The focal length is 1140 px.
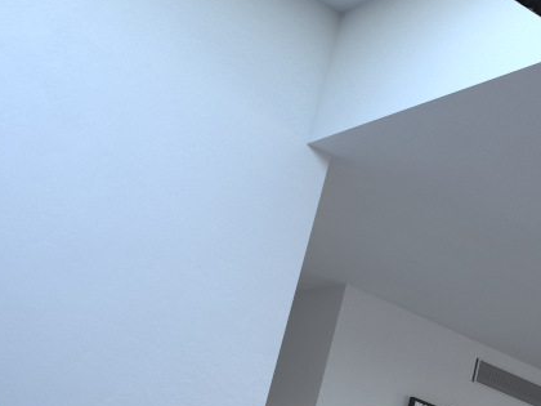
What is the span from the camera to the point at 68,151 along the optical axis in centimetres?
468

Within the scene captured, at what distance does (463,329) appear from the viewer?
761 centimetres

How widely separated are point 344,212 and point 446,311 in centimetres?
159

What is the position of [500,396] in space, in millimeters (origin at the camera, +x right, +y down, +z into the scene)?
(1592, 1338, 7846)

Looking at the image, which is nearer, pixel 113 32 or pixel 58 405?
pixel 58 405

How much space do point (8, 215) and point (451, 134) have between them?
1852 millimetres

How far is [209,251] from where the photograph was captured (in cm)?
496

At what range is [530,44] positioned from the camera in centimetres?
415

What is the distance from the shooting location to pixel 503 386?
837 cm

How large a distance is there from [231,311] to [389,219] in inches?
52.9

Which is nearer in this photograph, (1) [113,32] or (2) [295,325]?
(1) [113,32]

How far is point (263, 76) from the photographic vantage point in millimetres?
5246

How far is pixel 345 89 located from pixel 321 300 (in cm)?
255

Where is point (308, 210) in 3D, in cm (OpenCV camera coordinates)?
(18, 4, 527)

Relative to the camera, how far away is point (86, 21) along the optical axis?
4.81 m

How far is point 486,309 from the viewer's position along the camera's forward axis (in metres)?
7.05

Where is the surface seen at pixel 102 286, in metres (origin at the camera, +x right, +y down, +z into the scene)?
(-0.69, 0.34, 4.67)

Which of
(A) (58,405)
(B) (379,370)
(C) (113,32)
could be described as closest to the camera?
(A) (58,405)

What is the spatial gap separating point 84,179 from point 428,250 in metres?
2.31

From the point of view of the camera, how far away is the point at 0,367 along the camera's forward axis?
14.4ft

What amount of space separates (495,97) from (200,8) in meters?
1.45

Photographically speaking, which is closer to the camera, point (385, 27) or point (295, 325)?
point (385, 27)

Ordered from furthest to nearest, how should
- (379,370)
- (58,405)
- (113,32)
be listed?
(379,370) > (113,32) > (58,405)
